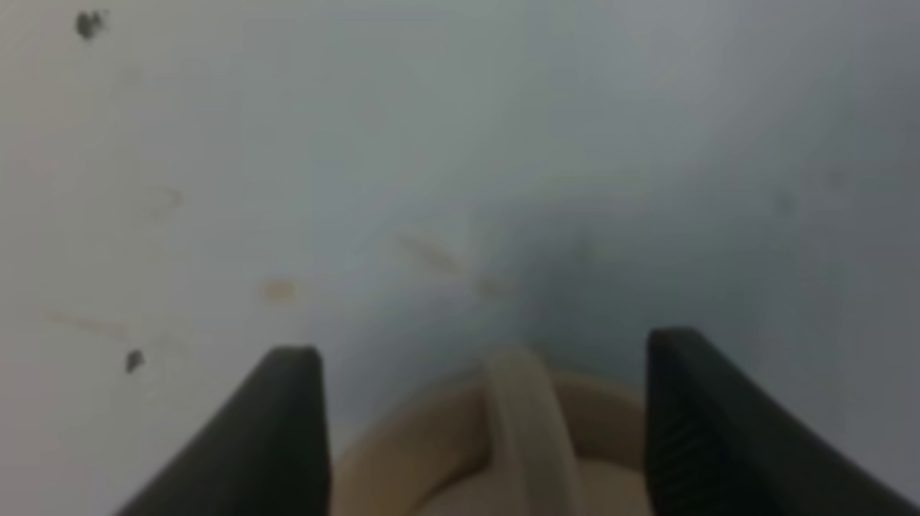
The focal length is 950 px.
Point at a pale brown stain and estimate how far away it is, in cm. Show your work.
Position in the image: (426, 254)
Endpoints: (402, 246), (463, 267)
Size in the image = √((463 − 402)² + (267 − 246)²) = 65 px
Real size ≈ 1.4 cm
Distance from the camera = focal length × real size / size in the image = 950 × 1.4 / 65 = 20.5 cm
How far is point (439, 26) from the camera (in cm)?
20.0
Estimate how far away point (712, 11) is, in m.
0.209
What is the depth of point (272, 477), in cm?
8.9
